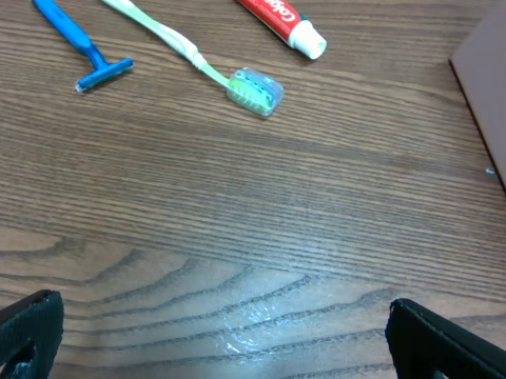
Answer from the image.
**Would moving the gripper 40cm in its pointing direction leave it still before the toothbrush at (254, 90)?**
no

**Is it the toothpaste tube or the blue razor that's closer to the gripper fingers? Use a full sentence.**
Considering the toothpaste tube and the blue razor, the one nearest the gripper tips turns out to be the blue razor.

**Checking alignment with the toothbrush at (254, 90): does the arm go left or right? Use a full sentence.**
To reach the toothbrush at (254, 90), the hand has to go right.

